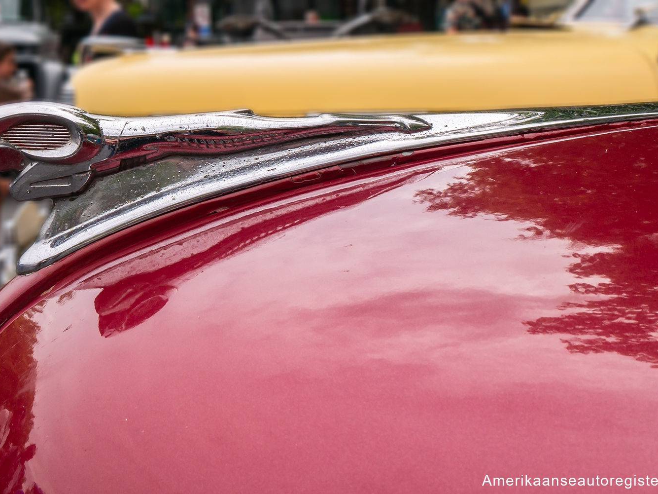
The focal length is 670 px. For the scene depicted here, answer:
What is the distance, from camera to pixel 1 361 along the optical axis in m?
0.84

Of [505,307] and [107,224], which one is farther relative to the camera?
[107,224]

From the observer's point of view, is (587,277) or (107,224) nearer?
(587,277)

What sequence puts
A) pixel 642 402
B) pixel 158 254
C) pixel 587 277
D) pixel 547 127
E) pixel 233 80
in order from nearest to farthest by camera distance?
pixel 642 402 → pixel 587 277 → pixel 158 254 → pixel 547 127 → pixel 233 80

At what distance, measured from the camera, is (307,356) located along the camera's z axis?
28.4 inches

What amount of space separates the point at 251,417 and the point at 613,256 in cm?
45

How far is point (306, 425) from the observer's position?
2.19 feet

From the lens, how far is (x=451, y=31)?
4352 millimetres

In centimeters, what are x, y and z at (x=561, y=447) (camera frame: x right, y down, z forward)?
(21, 18, 62)

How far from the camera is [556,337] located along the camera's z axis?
27.4 inches

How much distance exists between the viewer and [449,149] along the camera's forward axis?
1.05 meters

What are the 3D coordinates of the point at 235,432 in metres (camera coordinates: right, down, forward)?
(-0.09, 0.19, 0.67)

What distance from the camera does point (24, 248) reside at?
3.41 meters

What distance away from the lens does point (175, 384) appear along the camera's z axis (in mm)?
724

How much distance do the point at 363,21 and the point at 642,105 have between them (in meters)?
3.41

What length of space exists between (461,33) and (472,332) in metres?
3.33

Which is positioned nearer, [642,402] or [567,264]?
[642,402]

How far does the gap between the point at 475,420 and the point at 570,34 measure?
3040 millimetres

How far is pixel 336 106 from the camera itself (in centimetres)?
263

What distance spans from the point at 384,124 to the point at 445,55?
176 centimetres

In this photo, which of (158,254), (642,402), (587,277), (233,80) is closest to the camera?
(642,402)

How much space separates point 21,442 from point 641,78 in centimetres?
244

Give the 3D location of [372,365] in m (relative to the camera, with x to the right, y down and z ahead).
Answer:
(0.04, 0.12, 0.70)
